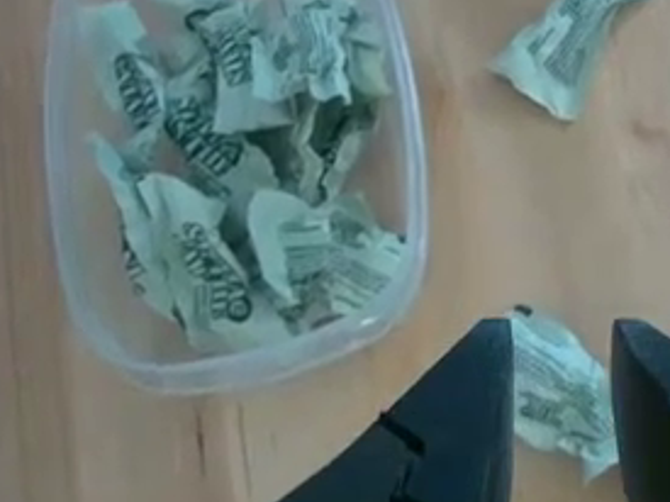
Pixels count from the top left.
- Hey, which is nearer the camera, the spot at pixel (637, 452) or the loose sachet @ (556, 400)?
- The spot at pixel (637, 452)
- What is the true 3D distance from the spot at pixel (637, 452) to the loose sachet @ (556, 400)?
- 4.9 inches
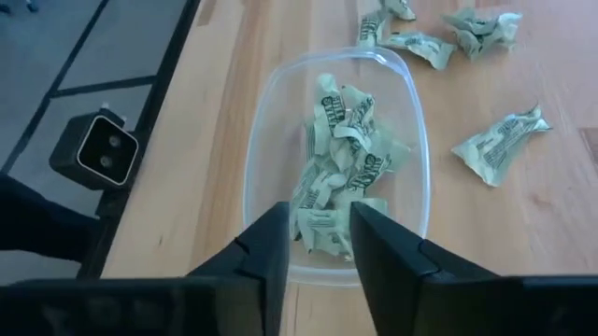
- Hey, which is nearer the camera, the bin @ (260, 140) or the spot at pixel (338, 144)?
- The spot at pixel (338, 144)
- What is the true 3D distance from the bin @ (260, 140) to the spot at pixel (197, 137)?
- 2.3 inches
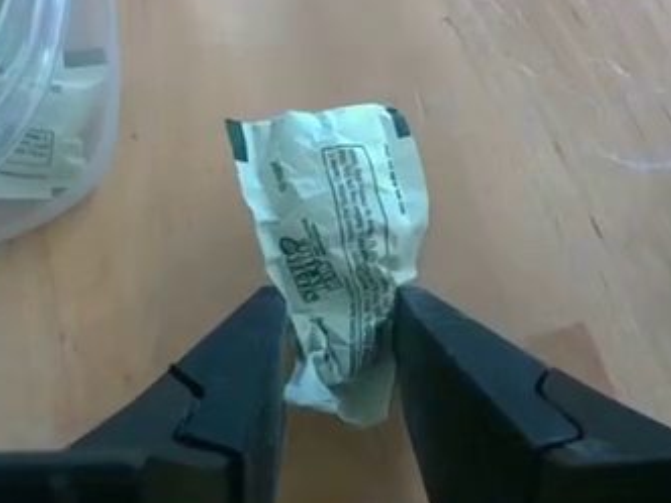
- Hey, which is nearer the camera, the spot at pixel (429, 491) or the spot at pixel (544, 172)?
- The spot at pixel (429, 491)
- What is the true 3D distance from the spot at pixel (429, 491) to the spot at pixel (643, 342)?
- 1.7 inches
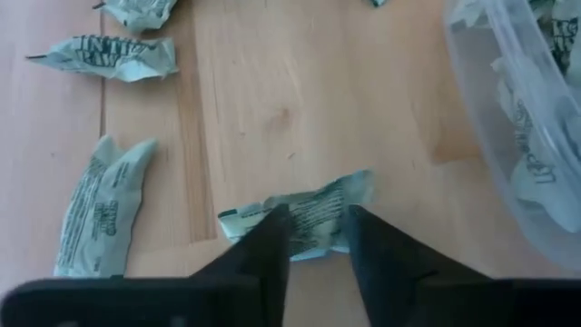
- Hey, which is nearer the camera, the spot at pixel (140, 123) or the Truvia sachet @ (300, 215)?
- The Truvia sachet @ (300, 215)
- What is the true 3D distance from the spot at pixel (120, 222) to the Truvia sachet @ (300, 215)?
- 2.7 inches
